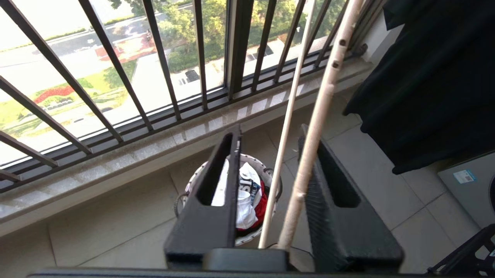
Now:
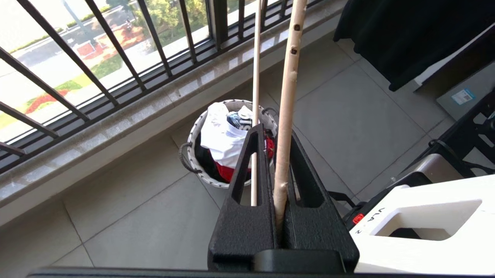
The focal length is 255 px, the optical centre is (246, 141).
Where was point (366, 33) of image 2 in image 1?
[376, 116]
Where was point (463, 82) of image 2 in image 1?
[467, 162]
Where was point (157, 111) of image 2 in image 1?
[160, 152]
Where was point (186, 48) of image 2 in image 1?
[198, 93]
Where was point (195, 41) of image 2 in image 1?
[208, 88]
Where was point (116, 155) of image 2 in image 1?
[111, 186]
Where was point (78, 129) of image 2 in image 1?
[79, 161]
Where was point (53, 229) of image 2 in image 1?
[31, 255]
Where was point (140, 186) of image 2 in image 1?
[129, 221]
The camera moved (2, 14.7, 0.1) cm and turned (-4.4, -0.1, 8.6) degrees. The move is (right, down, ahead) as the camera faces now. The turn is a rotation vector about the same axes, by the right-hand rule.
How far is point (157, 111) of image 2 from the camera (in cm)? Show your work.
Same point in image 1: (160, 152)
Lens distortion: small
Without the rotation = (160, 152) rotated by (4.4, 0.1, -8.6) degrees = (162, 145)
Parallax in y = 145 - 111 = 34 px
Pixels from centre = 145 - 141 = 4 px
Depth = (focal length × move down - pixels from centre × move ahead) / parallax = (255 × 14.7 - 4 × 0.1) / 34 = (3748.5 - 0.4) / 34 = 3748.1 / 34 = 110.2 cm
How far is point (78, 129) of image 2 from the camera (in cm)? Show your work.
Same point in image 1: (79, 161)
Lens distortion: small
Without the rotation = (79, 161) rotated by (4.4, 0.1, -8.6) degrees = (84, 166)
Parallax in y = 166 - 129 = 37 px
Pixels from centre = 166 - 141 = 25 px
Depth = (focal length × move down - pixels from centre × move ahead) / parallax = (255 × 14.7 - 25 × 0.1) / 37 = (3748.5 - 2.5) / 37 = 3746 / 37 = 101.2 cm
